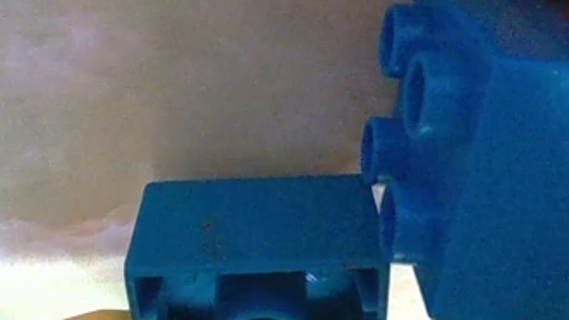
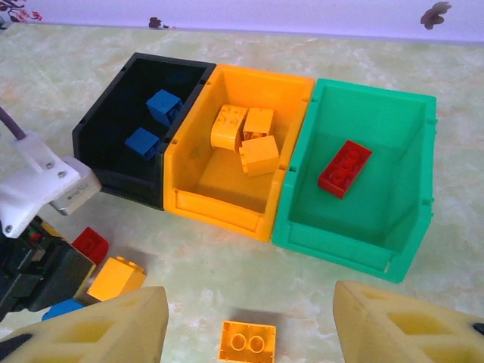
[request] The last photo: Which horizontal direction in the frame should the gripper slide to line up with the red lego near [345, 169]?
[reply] right
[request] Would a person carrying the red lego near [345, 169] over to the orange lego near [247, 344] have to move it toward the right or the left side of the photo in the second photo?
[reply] left
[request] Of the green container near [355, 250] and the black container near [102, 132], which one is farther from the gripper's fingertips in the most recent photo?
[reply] the black container
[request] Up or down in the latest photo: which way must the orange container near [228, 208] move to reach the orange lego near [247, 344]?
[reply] down
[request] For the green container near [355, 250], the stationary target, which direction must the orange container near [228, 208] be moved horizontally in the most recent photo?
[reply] right
